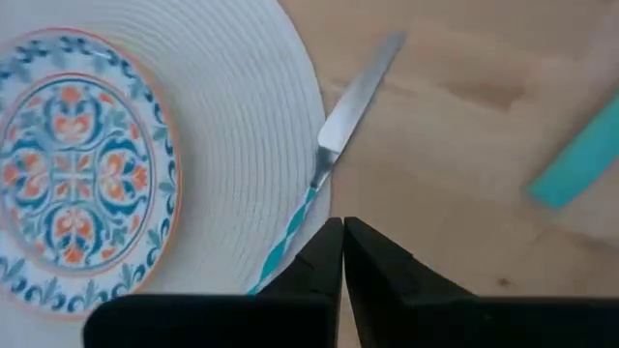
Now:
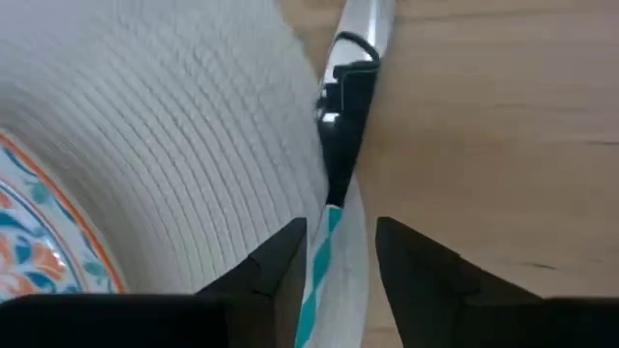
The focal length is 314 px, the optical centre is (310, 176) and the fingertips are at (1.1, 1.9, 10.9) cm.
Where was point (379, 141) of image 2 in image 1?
[350, 159]
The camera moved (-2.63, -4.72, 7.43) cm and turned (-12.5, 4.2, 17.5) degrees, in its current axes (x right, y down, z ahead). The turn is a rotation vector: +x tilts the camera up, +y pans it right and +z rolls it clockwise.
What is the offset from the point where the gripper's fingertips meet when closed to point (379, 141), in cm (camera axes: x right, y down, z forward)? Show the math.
Match in image 1: (350, 159)
Lens distortion: small
Corrected for the turn = (350, 159) rotated by (12.5, -4.2, -17.5) degrees = (310, 81)
Parallax in x = 310 − 379 = -69 px
Pixels from centre = 310 − 310 = 0 px
Depth = (focal length × move right − pixels from centre × move ahead) / parallax = (314 × (-2.63) − 0 × 7.43) / (-69) = (-825.82 − 0) / (-69) = -825.82 / (-69) = 12.0 cm
Right of the camera = (x − centre x) × depth / focal length = (379 − 310) × 12.0 / 314 = 2.6 cm
Down from the camera = (y − centre y) × depth / focal length = (141 − 176) × 12.0 / 314 = -1.3 cm
Offset = (right, down, depth) − fingertips = (2.6, -1.3, 12.0) − (1.1, 1.9, 10.9) = (1.5, -3.2, 1.1) cm
Between the fingers? no
